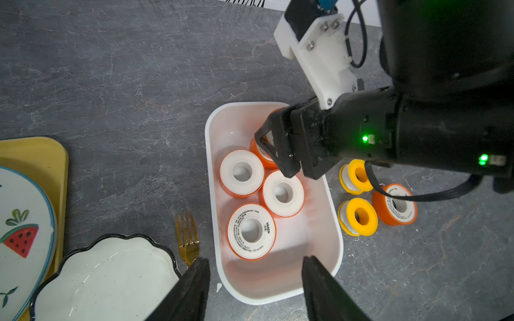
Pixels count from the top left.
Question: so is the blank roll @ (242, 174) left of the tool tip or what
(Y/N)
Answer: Y.

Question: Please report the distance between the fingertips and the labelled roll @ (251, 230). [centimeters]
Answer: Approximately 16.9 centimeters.

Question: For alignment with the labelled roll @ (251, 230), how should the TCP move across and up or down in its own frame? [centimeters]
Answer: Left by 0.5 centimeters / down by 11.1 centimeters.

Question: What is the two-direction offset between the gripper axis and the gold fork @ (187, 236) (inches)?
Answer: Left by 3.8 inches / down by 4.5 inches.

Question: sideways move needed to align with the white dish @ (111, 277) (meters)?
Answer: Left by 0.174 meters.

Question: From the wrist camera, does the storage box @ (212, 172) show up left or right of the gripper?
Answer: Left.

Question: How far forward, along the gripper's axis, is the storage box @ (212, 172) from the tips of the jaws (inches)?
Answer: Approximately 5.4 inches.

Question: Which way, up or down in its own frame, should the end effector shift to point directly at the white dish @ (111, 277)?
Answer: Down.

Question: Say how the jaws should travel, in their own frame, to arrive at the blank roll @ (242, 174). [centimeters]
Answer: Left by 2.1 centimeters / down by 5.8 centimeters / forward by 18.7 centimeters.

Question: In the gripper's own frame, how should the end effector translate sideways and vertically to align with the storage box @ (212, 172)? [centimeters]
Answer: Left by 5.5 centimeters / down by 2.7 centimeters.

